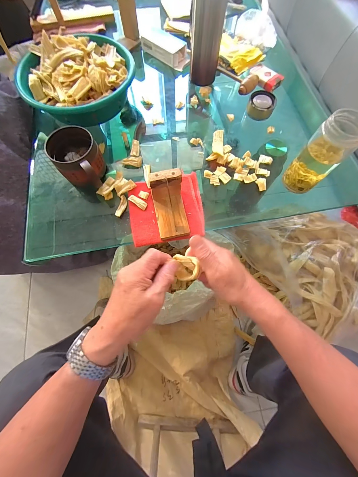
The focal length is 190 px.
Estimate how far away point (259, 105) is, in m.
0.482
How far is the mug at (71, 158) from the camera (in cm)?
41.0
